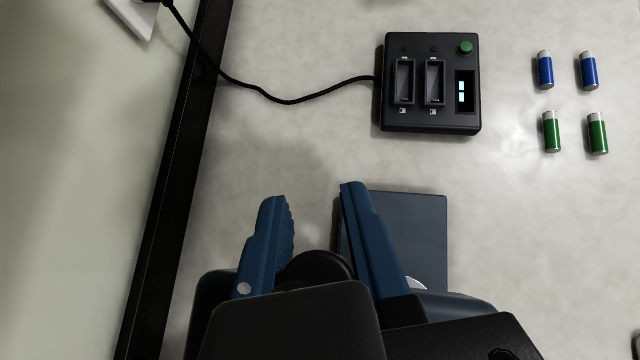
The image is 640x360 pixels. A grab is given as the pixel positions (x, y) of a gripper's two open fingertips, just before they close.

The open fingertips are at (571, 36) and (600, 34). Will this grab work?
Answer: No

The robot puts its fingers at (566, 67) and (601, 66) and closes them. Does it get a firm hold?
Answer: Yes

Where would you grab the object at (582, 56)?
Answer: [[569, 71], [599, 70]]

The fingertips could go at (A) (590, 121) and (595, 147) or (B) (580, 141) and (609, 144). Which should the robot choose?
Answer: B

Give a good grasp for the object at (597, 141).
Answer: [[577, 133], [608, 135]]

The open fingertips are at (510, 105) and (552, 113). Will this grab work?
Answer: No

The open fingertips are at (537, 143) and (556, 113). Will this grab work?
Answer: No

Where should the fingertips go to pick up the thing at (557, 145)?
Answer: [[531, 133], [564, 133]]

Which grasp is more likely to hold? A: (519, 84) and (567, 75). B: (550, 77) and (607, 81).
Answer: A

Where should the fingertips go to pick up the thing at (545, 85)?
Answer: [[526, 71], [556, 70]]

